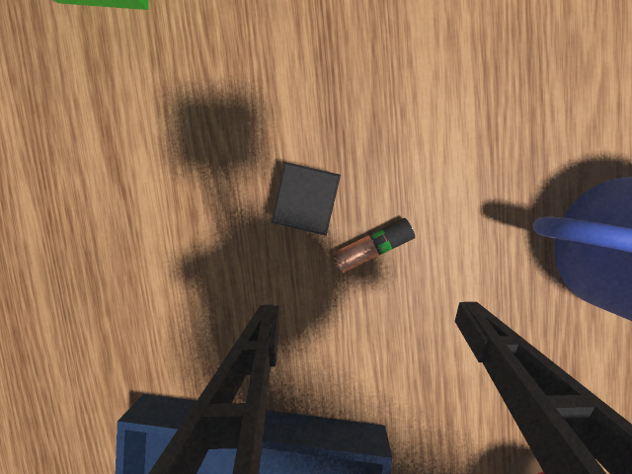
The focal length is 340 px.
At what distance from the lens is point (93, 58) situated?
0.214 meters

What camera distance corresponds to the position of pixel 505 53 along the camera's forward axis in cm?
20.2

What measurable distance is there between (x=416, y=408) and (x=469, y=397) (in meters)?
0.036

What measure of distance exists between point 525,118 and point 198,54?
205 mm

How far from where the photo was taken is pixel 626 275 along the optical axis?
0.162 metres

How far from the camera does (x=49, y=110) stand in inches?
8.64

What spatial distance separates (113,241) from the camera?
22.8 centimetres

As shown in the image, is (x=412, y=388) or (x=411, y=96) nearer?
(x=411, y=96)

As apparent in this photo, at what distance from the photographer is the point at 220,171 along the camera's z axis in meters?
0.219

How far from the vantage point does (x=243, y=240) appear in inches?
8.79

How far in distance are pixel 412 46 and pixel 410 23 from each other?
1.4cm

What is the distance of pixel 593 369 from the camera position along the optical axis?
0.222m

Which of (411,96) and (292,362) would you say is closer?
(411,96)

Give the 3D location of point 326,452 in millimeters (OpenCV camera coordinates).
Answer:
(6, 131, 206)

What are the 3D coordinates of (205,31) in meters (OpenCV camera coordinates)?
(-0.068, -0.127, 0.209)

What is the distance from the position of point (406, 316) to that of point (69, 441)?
25.9cm
